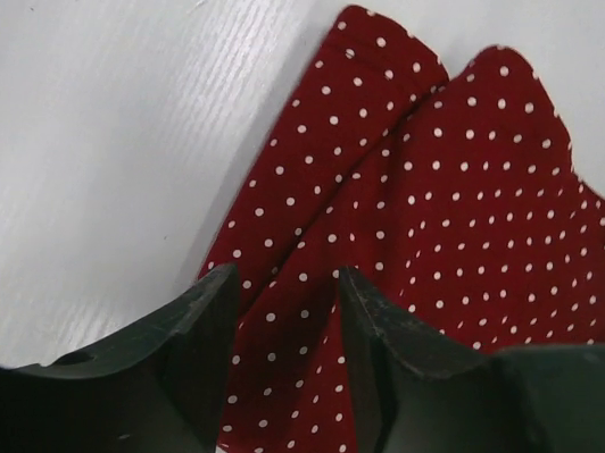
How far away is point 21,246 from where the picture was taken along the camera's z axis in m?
0.159

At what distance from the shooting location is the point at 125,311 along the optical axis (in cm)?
17.1

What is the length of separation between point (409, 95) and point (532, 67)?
0.061 metres

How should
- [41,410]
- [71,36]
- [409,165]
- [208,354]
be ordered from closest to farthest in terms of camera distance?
[41,410] < [208,354] < [71,36] < [409,165]

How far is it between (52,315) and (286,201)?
97mm

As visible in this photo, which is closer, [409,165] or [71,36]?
[71,36]

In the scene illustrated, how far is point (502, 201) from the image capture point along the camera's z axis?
0.646 feet

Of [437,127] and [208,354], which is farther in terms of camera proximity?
[437,127]

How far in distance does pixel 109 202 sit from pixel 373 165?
0.104m

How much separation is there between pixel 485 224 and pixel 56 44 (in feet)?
0.604

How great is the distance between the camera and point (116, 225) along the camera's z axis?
16.7cm

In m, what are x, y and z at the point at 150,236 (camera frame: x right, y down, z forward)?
(-0.058, 0.004, 0.171)

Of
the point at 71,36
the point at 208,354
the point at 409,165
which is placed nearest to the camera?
the point at 208,354

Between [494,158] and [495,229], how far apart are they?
3.2cm

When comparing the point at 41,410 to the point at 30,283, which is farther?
the point at 30,283

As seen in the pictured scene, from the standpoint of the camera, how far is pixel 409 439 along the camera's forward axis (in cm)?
6.0

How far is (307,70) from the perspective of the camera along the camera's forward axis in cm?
17.6

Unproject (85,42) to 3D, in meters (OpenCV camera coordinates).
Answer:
(-0.078, -0.066, 0.159)

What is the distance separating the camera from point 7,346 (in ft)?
0.527

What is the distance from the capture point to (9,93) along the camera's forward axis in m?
0.154

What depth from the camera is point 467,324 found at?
0.201 metres

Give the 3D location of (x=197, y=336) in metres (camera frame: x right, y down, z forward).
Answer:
(-0.023, 0.024, 0.097)

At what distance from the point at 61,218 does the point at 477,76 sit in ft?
0.580
